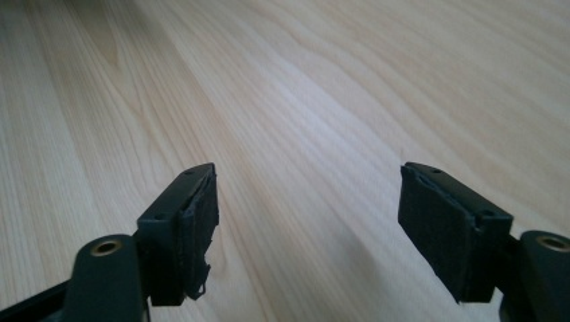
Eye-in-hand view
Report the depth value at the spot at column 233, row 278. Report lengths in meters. 0.12
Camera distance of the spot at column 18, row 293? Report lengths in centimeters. 12
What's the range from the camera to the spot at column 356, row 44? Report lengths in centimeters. 19
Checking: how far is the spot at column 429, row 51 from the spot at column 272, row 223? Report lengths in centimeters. 14
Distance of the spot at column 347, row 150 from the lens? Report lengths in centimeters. 15
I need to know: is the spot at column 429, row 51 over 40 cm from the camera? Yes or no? no
